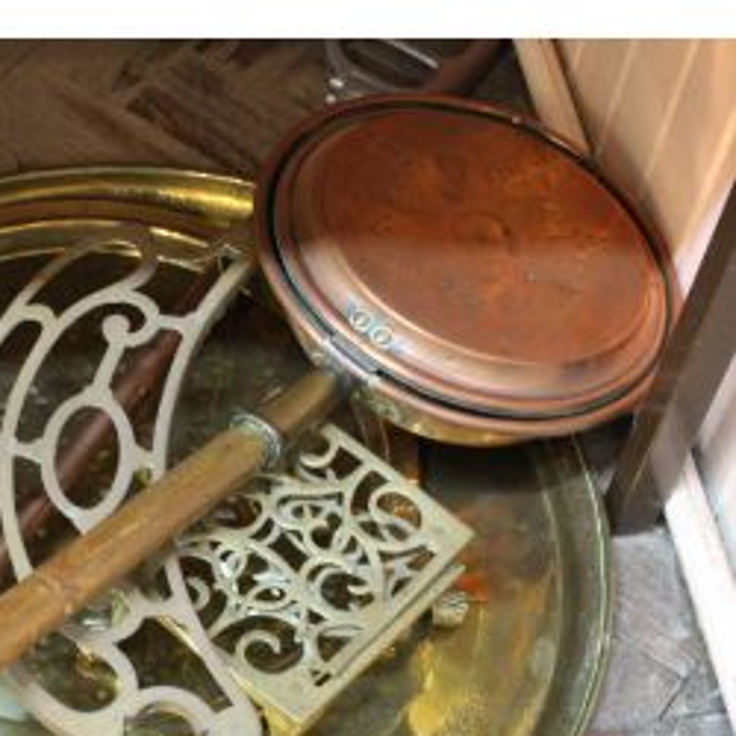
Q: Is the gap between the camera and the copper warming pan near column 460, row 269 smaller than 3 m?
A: Yes.
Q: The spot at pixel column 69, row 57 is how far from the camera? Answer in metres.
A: Roughly 1.97 m.
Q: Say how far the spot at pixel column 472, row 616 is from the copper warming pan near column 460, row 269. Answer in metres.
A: Roughly 0.23 m.
